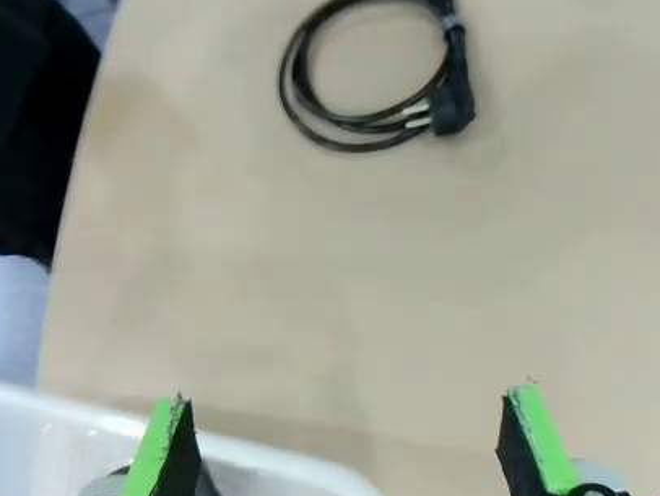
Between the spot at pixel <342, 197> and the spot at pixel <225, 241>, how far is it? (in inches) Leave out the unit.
3.9

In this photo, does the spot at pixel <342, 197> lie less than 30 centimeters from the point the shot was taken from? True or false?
false

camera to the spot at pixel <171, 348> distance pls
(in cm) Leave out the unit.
44.9

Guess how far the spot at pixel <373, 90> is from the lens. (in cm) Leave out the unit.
46.4

